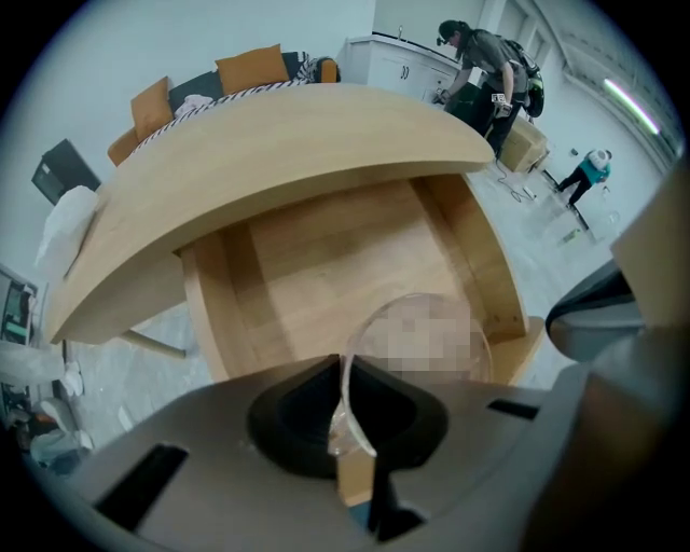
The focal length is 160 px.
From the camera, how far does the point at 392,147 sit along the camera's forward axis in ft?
0.360

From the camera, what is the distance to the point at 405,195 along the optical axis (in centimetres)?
22.9

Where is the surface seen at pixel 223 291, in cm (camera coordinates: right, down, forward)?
(-11.9, 1.4, 14.3)

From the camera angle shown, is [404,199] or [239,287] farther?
[404,199]

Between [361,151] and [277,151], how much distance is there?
0.063 metres

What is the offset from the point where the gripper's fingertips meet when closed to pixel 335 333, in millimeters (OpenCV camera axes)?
(-15, 9, 66)

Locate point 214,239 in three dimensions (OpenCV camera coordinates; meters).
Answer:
(-0.145, -0.042, 0.154)

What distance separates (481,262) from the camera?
0.198 m

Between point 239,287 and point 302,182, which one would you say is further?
point 239,287

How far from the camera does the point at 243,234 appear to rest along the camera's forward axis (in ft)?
0.597

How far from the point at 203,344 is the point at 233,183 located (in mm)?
117

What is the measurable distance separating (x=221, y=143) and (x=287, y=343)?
8.59 inches

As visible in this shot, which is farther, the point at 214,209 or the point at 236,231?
the point at 236,231

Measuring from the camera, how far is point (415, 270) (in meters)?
0.206

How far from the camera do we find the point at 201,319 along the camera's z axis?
0.100 m

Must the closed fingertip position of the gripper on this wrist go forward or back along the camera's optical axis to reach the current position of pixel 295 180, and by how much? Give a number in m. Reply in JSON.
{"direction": "back", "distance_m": 0.024}

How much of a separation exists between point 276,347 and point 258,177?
0.526 feet

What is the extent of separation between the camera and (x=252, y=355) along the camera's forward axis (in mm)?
152

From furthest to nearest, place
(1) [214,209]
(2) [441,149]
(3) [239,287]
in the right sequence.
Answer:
(3) [239,287] > (2) [441,149] > (1) [214,209]

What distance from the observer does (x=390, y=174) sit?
0.355 ft

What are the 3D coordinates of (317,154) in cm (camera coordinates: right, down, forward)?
(-1.7, -8.6, 9.7)

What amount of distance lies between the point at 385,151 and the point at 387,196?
12.5cm

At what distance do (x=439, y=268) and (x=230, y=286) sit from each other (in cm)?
26.9

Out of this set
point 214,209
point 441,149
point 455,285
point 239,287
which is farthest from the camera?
point 455,285

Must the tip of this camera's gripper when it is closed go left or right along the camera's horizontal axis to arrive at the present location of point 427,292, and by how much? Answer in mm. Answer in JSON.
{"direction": "right", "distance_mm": 105}

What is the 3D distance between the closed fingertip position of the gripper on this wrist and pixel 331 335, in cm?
6.9

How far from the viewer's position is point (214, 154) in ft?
0.332
